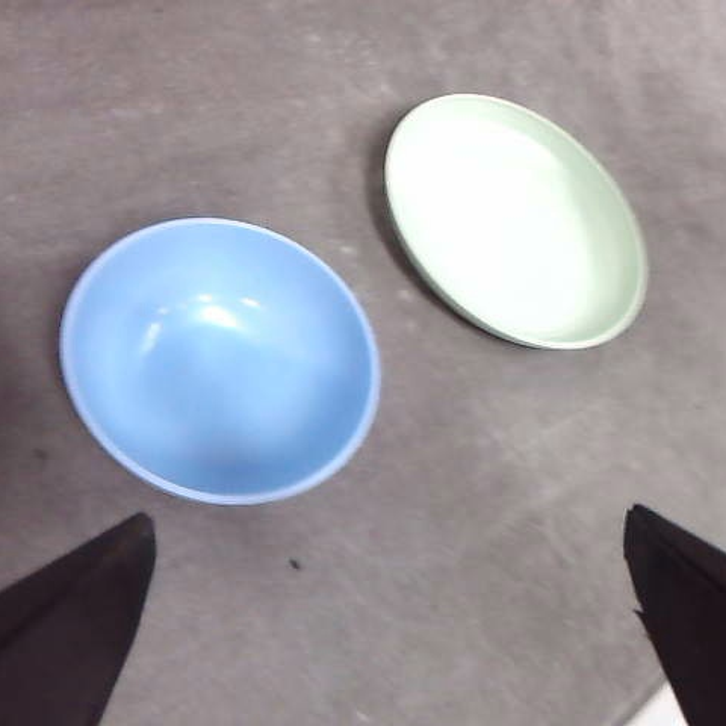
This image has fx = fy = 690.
Grasp planning: width of the blue bowl at 221,369? -> 13.7 cm
